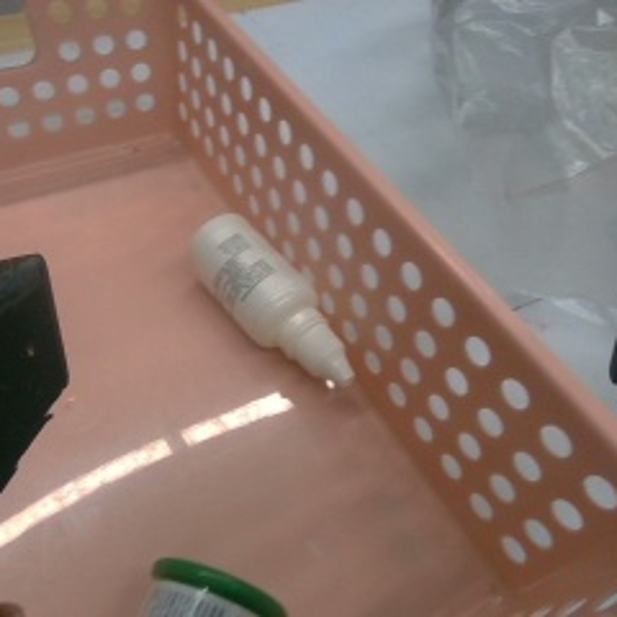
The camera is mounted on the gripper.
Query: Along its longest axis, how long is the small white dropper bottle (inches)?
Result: 3.3 in
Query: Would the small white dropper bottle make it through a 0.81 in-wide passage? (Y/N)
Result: N
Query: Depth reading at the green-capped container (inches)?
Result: 5.4 in
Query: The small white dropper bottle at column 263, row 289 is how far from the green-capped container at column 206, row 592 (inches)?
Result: 4.1 in
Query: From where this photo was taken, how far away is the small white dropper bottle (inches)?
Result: 8.1 in
